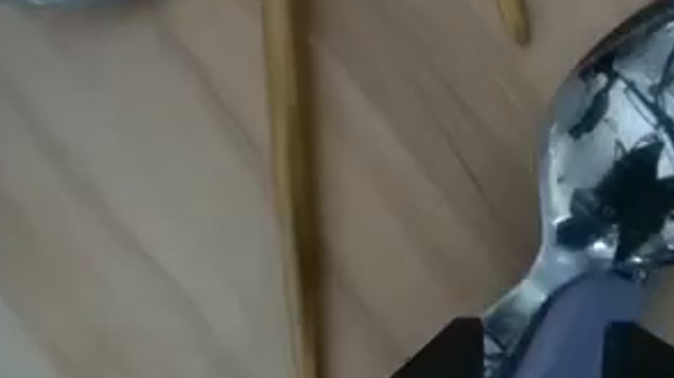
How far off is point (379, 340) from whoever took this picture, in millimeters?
about 138 millimeters
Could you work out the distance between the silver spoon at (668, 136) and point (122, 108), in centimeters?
about 10.6 centimeters
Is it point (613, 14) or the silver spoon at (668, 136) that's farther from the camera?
point (613, 14)
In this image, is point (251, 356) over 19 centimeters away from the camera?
no
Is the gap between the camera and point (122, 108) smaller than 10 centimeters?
no
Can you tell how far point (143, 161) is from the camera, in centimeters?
about 15.7 centimeters
